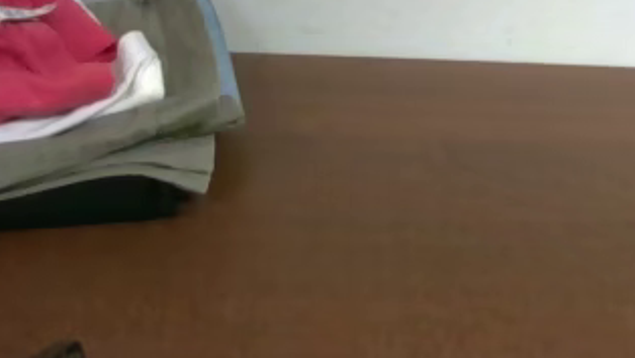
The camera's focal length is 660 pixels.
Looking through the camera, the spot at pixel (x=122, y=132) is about 16.4 in away.
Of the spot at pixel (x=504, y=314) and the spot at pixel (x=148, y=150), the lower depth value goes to the spot at pixel (x=504, y=314).
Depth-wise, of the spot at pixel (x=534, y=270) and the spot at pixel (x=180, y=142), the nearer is the spot at pixel (x=534, y=270).
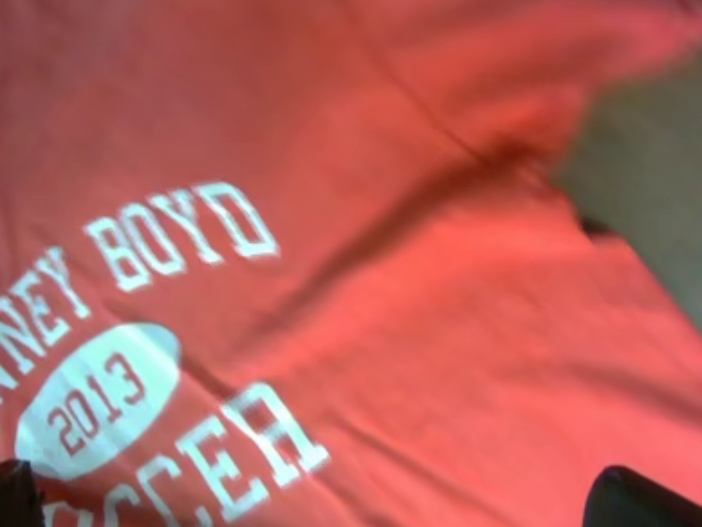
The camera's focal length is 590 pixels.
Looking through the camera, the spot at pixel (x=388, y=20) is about 9.6 in away.
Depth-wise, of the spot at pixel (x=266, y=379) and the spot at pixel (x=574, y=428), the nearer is the spot at pixel (x=574, y=428).
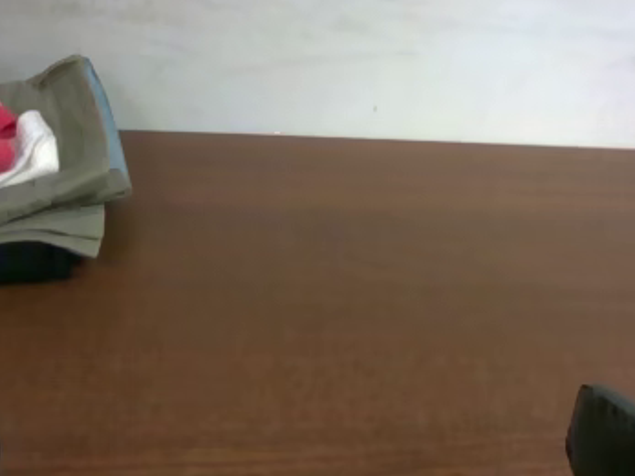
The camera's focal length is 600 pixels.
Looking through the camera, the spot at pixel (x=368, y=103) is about 24.4 in away.
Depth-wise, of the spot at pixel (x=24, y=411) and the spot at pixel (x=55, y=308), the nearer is the spot at pixel (x=24, y=411).
